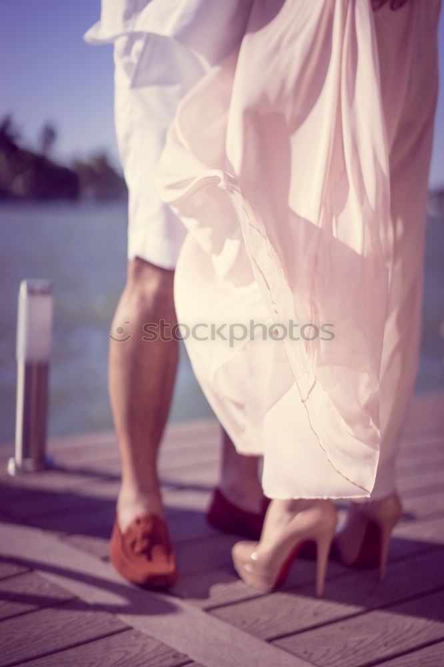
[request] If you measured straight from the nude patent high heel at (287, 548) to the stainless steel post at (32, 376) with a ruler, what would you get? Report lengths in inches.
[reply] 34.5 in.
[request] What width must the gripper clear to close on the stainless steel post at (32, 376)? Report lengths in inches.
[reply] 2.5 in.
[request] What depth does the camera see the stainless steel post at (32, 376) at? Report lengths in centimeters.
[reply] 248.8 cm.
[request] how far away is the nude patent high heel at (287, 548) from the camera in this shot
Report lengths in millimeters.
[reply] 1835 mm.
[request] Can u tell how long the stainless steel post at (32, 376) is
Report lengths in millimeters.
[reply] 424 mm.
